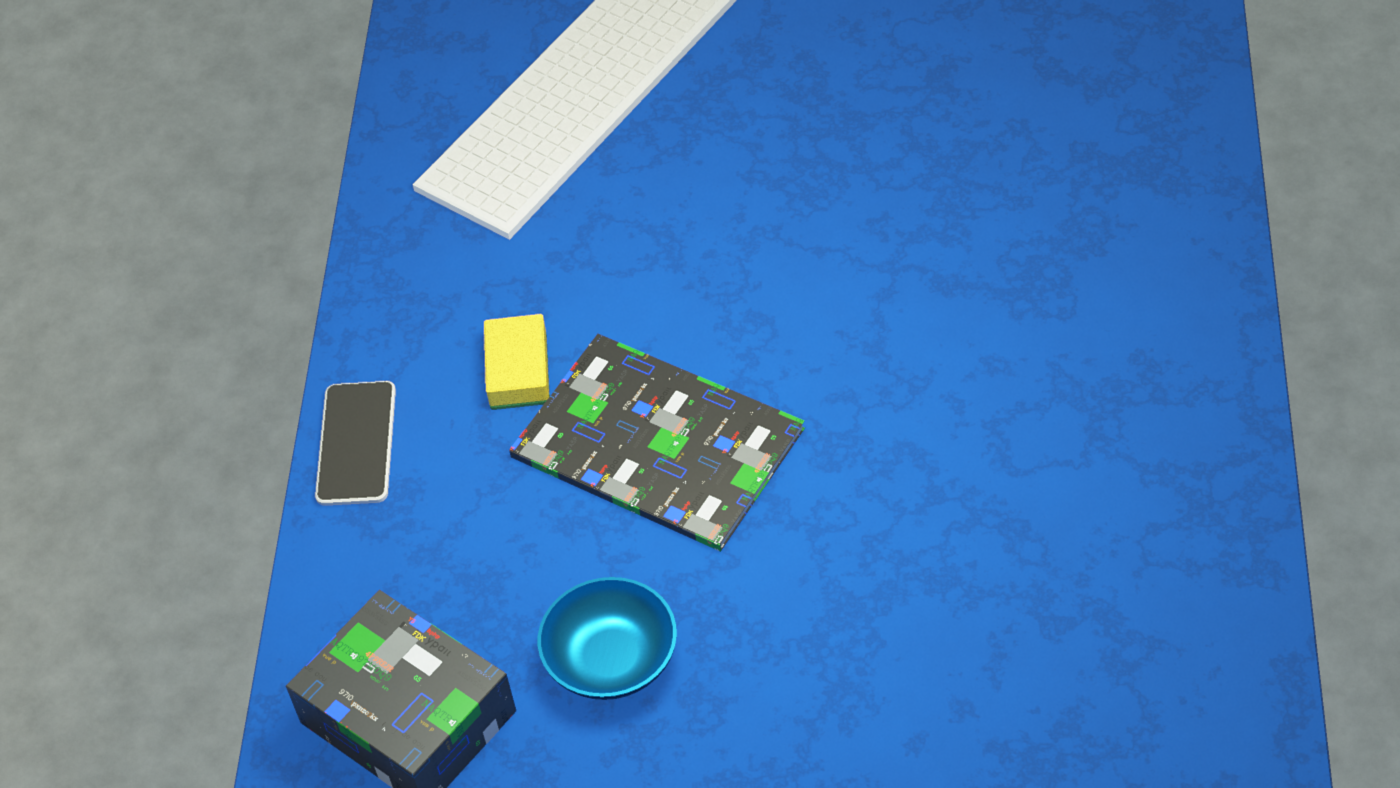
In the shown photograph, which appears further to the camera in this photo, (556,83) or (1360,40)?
(1360,40)

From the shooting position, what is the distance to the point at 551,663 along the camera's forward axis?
235.3cm

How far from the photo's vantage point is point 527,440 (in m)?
2.518

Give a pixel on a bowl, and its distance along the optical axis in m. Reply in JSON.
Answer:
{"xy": [607, 638], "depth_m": 2.382}

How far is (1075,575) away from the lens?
2.387 m

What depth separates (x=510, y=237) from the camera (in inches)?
105.97

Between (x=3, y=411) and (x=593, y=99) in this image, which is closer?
(x=593, y=99)

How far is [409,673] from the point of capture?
2302mm

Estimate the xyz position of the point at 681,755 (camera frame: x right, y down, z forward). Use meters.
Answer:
(-0.017, 0.323, 2.306)

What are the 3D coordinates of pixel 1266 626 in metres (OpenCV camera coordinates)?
(0.514, 0.211, 2.338)

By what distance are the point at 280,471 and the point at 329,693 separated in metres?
1.425

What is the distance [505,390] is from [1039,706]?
61.4cm

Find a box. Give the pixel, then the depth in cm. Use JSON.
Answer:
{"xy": [402, 696], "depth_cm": 228.8}

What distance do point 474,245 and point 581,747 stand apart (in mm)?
617

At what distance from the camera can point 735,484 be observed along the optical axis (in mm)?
2466

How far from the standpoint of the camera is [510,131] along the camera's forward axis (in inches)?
108.97

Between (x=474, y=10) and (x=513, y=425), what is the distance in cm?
59.2

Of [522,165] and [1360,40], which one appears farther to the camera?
[1360,40]

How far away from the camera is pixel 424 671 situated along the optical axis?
230.2cm
